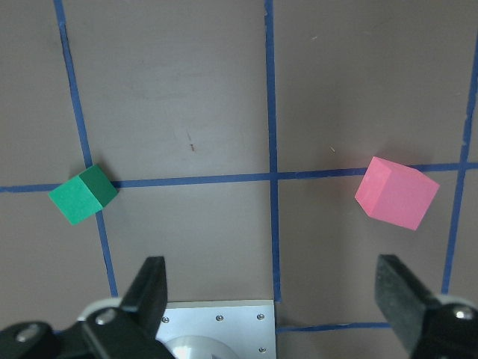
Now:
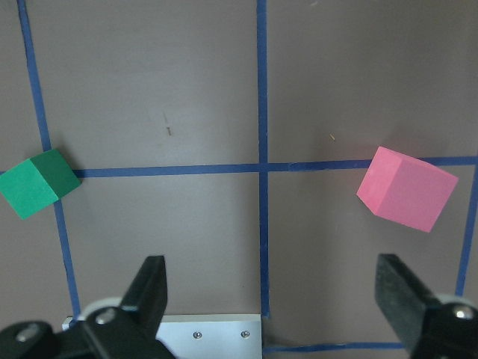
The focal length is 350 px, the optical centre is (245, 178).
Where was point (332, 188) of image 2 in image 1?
[333, 193]
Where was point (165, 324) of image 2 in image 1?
[191, 309]
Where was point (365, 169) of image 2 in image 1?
[362, 176]
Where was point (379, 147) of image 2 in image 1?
[373, 157]
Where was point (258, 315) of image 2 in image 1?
[271, 301]
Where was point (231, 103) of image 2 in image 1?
[245, 123]
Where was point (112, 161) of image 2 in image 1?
[144, 174]
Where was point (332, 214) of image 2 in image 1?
[334, 214]
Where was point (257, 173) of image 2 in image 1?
[268, 181]
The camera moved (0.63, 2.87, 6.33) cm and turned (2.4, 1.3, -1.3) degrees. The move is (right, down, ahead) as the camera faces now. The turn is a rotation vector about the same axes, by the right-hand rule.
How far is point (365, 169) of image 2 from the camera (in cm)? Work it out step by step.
Same point in image 1: (362, 176)
Lens distortion: small
Without the rotation = (362, 176) rotated by (-2.4, -1.3, 1.3) degrees = (353, 193)
Shift in y = 193 - 169 = 24 px
Pixels from centre = 193 - 178 = 15 px
Depth = (focal length × move down - pixels from centre × move ahead) / shift = (350 × 2.87 - 15 × 6.33) / 24 = (1004.5 - 94.95) / 24 = 909.55 / 24 = 37.9 cm
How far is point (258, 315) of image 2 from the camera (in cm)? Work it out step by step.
Same point in image 1: (271, 301)
Lens distortion: small
Without the rotation = (271, 301) rotated by (-2.4, -1.3, 1.3) degrees = (260, 318)
Shift in y = 318 - 315 = 3 px, too small to triangulate
Depth by eye ≈ 43.6 cm
